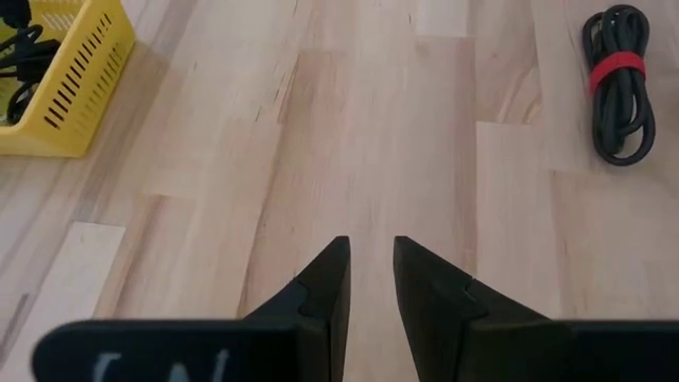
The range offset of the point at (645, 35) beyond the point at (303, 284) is one hundred seventy millimetres.
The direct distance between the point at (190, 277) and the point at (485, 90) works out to two hundred forty-three millimetres.
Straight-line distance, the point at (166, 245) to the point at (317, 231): one hundred one millimetres.
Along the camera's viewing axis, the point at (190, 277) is two hundred sixteen millimetres out.
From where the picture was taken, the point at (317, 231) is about two hundred twenty-one millimetres away.
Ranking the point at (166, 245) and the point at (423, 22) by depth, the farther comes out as the point at (423, 22).
